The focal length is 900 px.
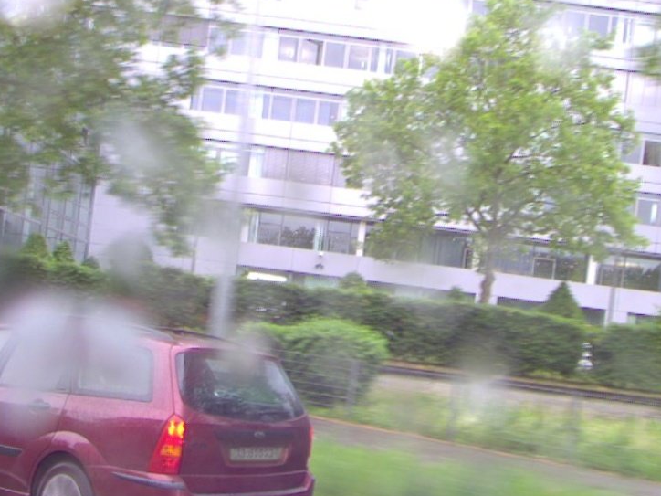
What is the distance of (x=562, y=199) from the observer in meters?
30.8

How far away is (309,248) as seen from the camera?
64.6 m

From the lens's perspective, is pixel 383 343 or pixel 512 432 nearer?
pixel 512 432

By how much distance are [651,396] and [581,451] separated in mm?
9882

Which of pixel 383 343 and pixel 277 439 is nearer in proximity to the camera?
pixel 277 439

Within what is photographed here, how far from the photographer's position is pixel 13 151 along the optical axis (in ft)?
50.1

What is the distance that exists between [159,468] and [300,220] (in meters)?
54.7

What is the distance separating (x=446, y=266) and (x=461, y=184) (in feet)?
81.2

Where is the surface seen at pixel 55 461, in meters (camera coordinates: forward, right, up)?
(5.81, -1.80, -1.34)

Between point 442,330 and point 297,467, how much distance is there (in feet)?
67.7

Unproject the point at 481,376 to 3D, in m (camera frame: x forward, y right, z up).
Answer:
(25.77, 4.38, -3.58)

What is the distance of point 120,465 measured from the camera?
555 centimetres

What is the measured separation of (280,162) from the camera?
193 ft

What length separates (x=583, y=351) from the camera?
2602cm

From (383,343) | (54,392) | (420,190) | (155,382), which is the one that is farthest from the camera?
(420,190)

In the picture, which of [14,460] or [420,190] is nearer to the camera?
[14,460]

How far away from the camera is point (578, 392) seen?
81.9 ft

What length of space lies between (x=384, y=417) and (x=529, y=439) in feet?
11.1

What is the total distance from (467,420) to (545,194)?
14412mm

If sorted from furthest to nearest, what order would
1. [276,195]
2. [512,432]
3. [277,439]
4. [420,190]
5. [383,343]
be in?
[276,195]
[420,190]
[383,343]
[512,432]
[277,439]

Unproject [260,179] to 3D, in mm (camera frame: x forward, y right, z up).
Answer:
(58438, -4433, 4112)

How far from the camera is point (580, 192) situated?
100ft

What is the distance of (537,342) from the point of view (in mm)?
26145
